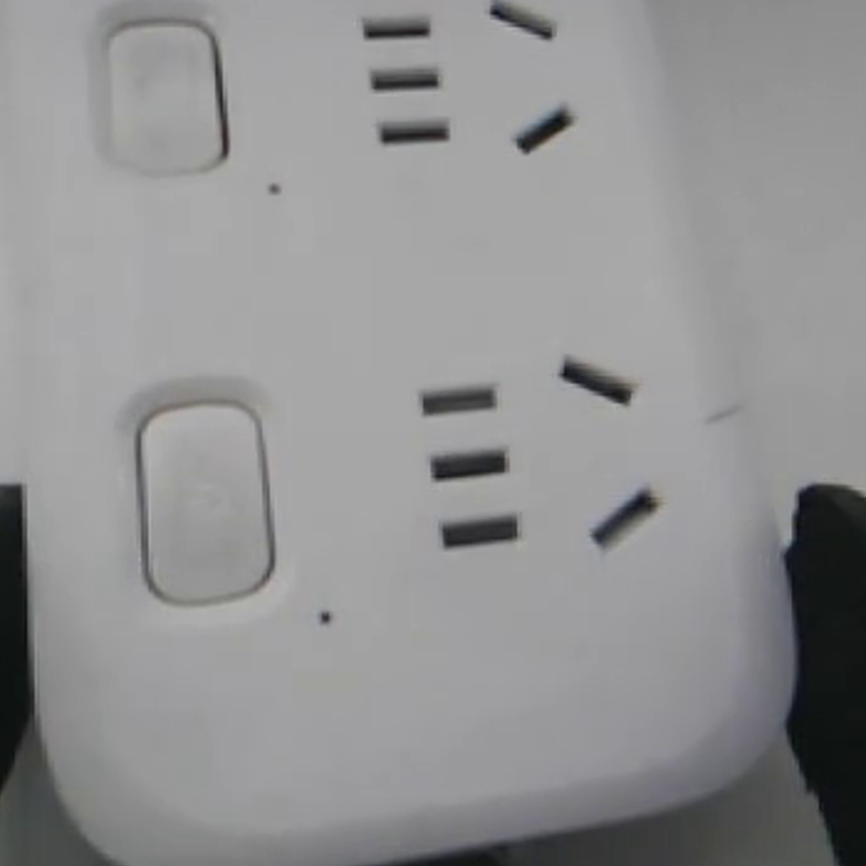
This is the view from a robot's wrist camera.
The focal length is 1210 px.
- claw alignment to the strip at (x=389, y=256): Left by 0.00 m, then up by 0.03 m.
